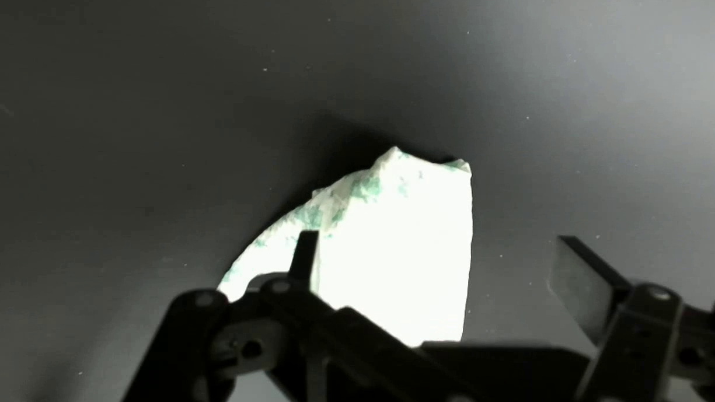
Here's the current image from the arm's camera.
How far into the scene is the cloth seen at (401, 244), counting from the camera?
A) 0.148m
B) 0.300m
B)
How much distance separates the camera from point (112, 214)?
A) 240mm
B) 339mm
B)
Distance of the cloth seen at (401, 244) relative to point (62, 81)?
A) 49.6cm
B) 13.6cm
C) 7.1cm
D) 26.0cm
D)
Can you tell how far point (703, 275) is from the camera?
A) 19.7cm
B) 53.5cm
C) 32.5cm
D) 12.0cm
C)
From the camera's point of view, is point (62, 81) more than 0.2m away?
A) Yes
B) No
A)
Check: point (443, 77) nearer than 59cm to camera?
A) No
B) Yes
B)
